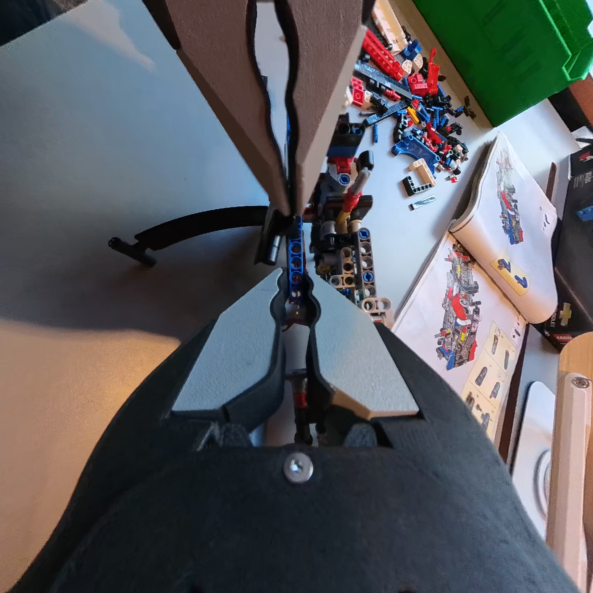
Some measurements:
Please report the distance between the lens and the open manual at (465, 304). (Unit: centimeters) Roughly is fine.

31 centimeters.

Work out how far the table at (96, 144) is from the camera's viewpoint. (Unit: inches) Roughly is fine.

7 inches.

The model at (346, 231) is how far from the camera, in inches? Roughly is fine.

6 inches.

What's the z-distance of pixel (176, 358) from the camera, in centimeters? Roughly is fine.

8 centimeters.

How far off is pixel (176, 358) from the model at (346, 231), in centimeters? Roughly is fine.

11 centimeters.

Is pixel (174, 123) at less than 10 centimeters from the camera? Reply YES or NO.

NO.

